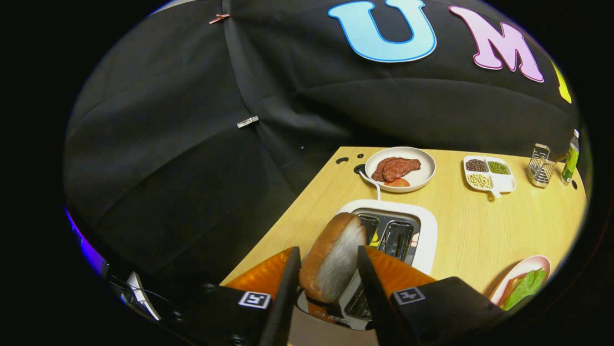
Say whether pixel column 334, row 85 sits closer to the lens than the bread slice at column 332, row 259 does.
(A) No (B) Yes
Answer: A
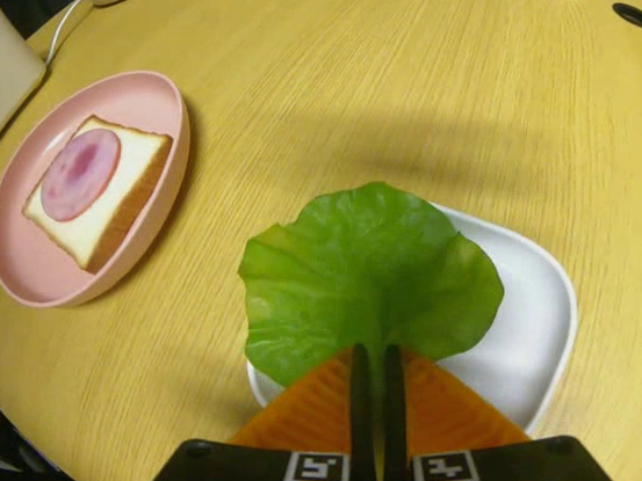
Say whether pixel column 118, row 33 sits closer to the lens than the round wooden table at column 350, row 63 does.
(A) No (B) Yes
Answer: A
